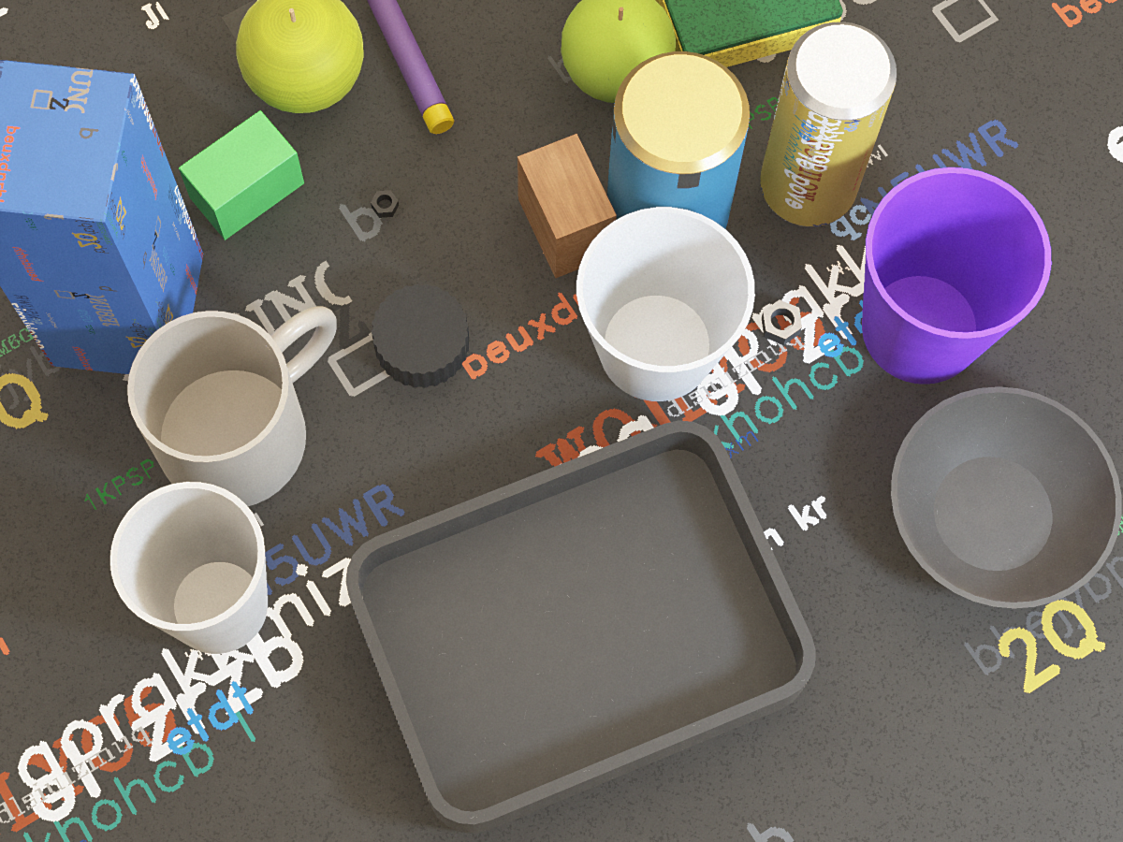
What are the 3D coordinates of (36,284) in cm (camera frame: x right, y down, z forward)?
(-24.7, -6.4, 96.9)

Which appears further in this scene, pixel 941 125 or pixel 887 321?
pixel 941 125

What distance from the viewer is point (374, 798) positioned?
1.01 m

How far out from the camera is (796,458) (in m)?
1.07

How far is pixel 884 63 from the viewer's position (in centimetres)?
99.3

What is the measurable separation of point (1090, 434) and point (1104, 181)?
0.16m

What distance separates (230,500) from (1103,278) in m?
0.48

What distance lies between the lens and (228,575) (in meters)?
1.04

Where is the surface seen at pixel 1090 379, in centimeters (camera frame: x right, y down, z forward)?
(27.9, -2.2, 108.5)

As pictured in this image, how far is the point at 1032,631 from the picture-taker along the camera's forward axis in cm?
104.2

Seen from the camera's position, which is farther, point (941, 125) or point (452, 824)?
point (941, 125)

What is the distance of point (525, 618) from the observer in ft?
3.40

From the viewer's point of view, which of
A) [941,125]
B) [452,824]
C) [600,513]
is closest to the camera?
[452,824]

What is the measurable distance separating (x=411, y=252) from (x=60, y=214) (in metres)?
0.26

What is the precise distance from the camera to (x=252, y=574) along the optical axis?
3.401 feet

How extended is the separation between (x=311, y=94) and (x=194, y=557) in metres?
0.25

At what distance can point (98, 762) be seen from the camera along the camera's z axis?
101.5cm
